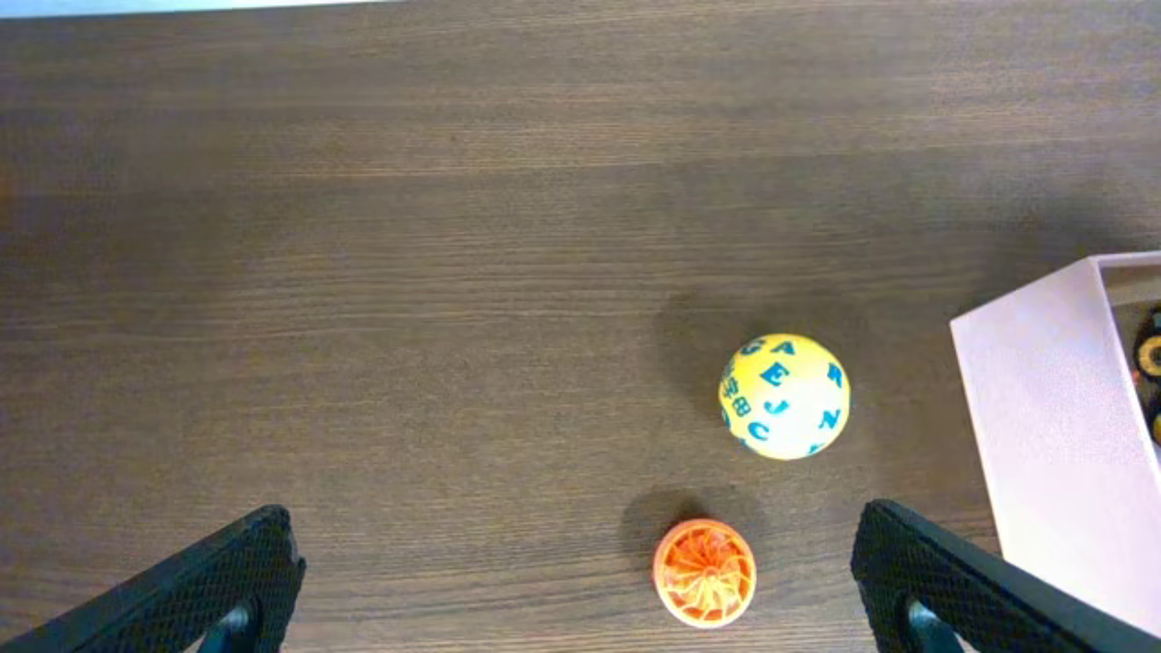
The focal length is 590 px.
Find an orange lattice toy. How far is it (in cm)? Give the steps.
Pixel: (702, 559)
Edges: (653, 574), (755, 574)
Apparent size = 755 - 653 = 102 px
Actual size ≈ 5.2 cm
Depth = focal length × actual size / apparent size = 590 × 5.2 / 102 = 30.1 cm
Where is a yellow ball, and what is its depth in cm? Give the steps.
Pixel: (784, 389)
Edges: (739, 350), (830, 442)
Apparent size = √((830 - 739)² + (442 - 350)²) = 129 px
Actual size ≈ 6.3 cm
Depth = focal length × actual size / apparent size = 590 × 6.3 / 129 = 28.8 cm
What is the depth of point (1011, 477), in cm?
31.7
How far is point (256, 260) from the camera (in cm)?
37.7
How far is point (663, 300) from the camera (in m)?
0.368
